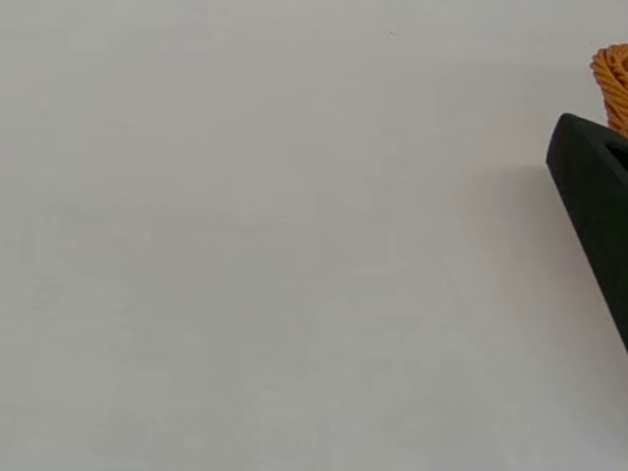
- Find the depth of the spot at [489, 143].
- 529 mm
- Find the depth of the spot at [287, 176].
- 469 mm
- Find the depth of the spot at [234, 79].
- 539 mm
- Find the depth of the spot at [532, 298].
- 429 mm
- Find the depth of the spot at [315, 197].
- 460 mm
